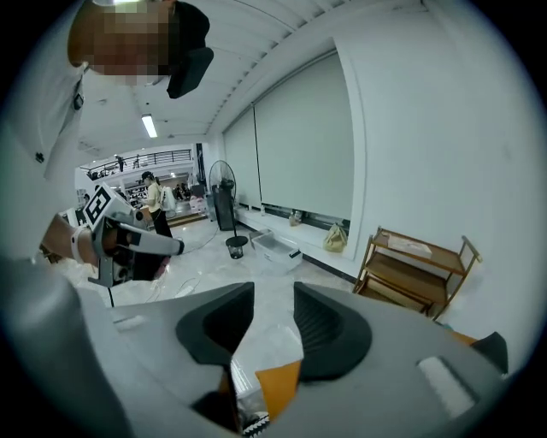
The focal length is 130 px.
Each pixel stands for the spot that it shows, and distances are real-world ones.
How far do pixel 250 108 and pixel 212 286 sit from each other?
9.846ft

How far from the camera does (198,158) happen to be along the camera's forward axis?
16.231 ft

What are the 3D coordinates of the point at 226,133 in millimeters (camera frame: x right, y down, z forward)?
(-1216, -2381, 3092)

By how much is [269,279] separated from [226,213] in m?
1.922

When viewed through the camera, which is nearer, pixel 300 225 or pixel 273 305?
pixel 273 305

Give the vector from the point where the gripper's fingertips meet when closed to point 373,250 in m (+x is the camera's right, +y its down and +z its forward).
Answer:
(0.864, 0.204, 0.793)

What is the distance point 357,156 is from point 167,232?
2967 millimetres

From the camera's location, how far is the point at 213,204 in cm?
358.5

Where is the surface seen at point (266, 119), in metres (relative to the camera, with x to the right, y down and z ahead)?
(-0.079, -1.639, 1.817)

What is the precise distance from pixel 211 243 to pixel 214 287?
119.3 centimetres

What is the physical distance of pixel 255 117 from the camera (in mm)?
2023

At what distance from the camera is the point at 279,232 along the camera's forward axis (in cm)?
193.1

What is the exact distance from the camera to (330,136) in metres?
1.140

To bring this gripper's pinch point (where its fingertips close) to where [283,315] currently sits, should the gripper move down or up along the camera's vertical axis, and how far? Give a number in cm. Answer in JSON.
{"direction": "down", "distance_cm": 74.9}

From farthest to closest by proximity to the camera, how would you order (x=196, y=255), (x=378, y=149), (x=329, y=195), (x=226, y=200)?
(x=226, y=200)
(x=196, y=255)
(x=329, y=195)
(x=378, y=149)

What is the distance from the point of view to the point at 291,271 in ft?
4.823

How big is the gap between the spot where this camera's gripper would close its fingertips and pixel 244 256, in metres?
1.872

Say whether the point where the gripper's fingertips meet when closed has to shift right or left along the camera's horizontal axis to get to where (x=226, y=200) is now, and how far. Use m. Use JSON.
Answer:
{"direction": "left", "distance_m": 0.910}

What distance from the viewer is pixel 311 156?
1.395 m

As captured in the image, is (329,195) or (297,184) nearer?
(329,195)

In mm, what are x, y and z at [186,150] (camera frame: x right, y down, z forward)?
(-3875, -3147, 4948)

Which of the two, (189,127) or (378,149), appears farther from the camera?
(189,127)

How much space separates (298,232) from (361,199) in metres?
0.908

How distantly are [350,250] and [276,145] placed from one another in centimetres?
171.1

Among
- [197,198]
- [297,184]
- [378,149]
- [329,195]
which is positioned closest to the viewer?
[378,149]

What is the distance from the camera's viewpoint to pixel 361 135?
2.616 feet

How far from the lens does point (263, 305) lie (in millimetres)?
1046
